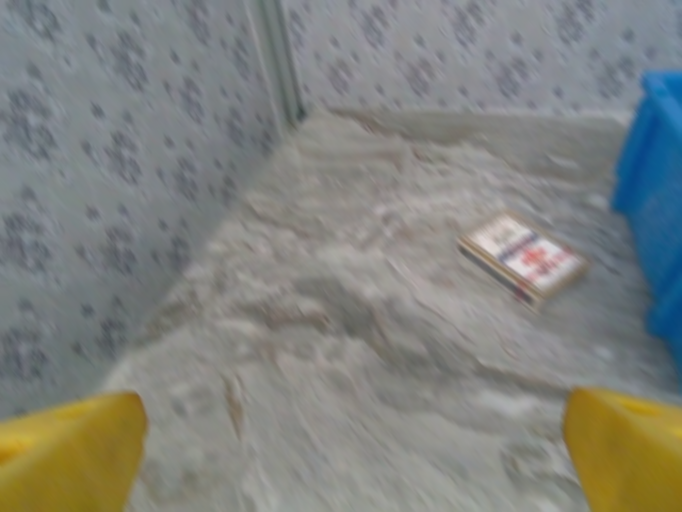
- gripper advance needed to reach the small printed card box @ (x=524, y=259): 233 millimetres
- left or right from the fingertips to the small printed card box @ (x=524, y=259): right
